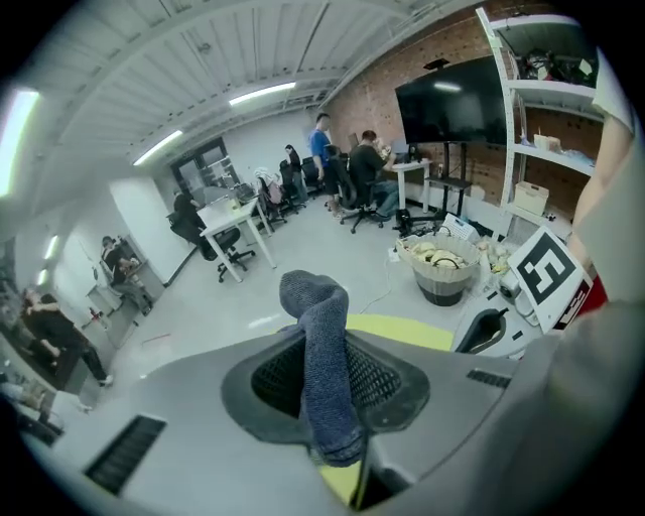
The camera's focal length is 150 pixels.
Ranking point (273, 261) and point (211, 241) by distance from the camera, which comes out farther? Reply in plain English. Point (273, 261) is further away.
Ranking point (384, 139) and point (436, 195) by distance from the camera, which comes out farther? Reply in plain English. Point (384, 139) is further away.
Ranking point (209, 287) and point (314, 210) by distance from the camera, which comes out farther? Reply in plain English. Point (314, 210) is further away.
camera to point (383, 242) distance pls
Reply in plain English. Roughly 5.7 feet from the viewpoint.
